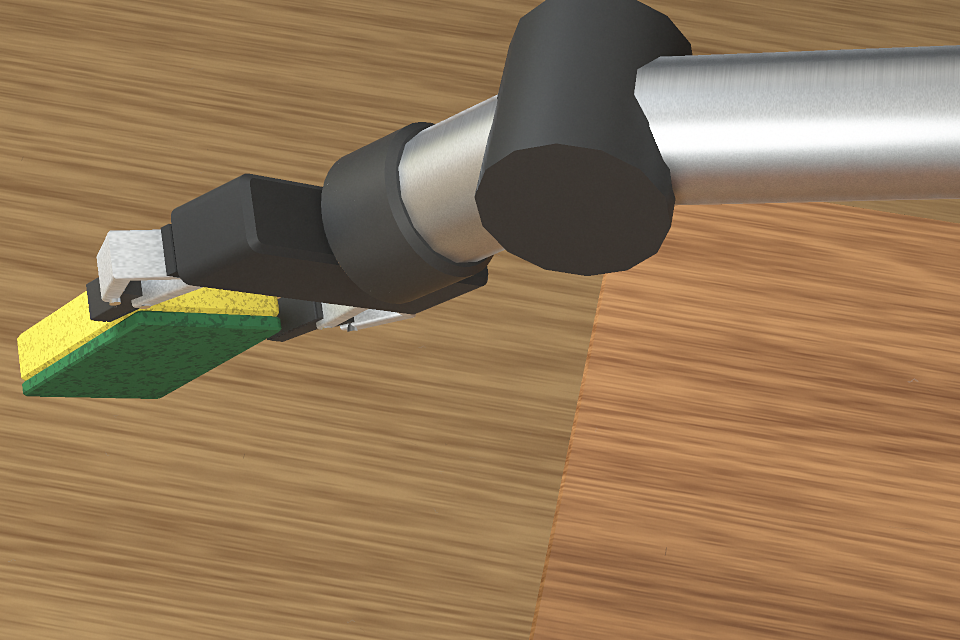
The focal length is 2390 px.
<question>How far from the point at column 836, row 83 is the sponge at column 142, row 345? Roughly is fine.</question>
<answer>32 centimetres.</answer>
<question>please estimate depth for the sponge at column 142, row 345
Roughly is fine.</question>
<answer>99 centimetres.</answer>
<question>Tell me whether the point at column 711, row 268 is closer to the camera than the point at column 380, row 435. Reply YES or NO.</question>
<answer>YES.</answer>
